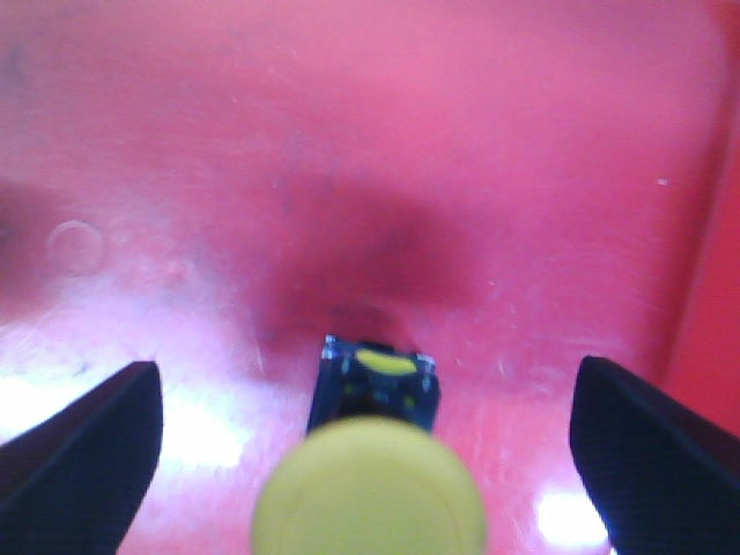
Say whether the surface at column 510, row 486 is located less than 400 mm from the camera that shot this. (Y/N) Y
What's the z-distance of the surface at column 32, row 140 from the camera? In mm, please. 160 mm
From this vantage point, how far off is the surface at column 392, row 73? In mm, please. 163 mm
Between the surface at column 286, row 49 and the surface at column 8, row 518, which is at greater depth? the surface at column 286, row 49
